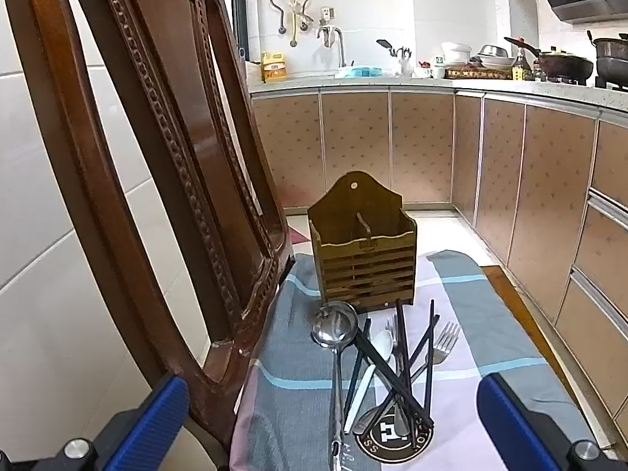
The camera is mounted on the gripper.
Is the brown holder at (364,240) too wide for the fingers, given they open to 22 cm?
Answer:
No
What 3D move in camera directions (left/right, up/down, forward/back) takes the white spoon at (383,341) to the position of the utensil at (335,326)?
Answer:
Left by 6.4 cm, up by 2.0 cm and forward by 0.9 cm
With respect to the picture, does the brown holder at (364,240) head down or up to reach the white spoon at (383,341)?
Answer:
Down
